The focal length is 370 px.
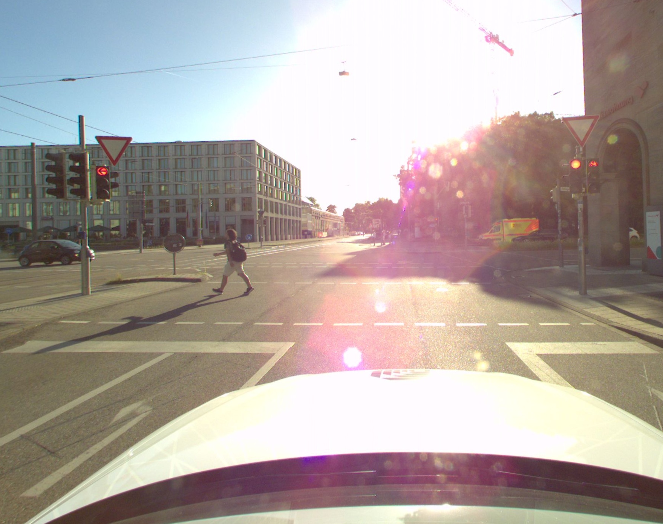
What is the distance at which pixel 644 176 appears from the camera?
931 centimetres

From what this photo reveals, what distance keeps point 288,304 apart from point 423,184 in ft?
129

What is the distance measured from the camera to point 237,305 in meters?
8.48

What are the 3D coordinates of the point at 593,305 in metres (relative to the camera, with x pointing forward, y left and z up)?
(6.70, -5.31, -0.89)

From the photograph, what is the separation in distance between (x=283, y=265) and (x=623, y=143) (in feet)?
48.5

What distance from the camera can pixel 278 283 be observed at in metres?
11.7

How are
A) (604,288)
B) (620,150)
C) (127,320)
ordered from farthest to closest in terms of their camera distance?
1. (620,150)
2. (604,288)
3. (127,320)

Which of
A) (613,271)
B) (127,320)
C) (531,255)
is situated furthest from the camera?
(531,255)

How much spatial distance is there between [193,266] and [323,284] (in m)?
10.3

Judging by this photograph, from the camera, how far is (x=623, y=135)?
10894 millimetres

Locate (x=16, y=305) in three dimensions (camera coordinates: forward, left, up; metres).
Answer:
(9.41, 6.67, -0.86)

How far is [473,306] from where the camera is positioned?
7357mm

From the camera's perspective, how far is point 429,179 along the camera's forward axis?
1762 inches

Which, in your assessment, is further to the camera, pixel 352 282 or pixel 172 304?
pixel 352 282

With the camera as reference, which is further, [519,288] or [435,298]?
[519,288]

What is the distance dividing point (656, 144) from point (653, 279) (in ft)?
13.0

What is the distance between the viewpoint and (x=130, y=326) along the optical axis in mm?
6998

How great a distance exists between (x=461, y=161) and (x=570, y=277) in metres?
34.9

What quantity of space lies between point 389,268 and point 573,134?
931cm

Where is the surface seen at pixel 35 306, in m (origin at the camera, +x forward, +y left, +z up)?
(8.93, 5.97, -0.85)

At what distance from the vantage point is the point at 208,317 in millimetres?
7361

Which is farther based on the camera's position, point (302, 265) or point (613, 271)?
point (302, 265)

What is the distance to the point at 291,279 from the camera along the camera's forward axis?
12.7 m
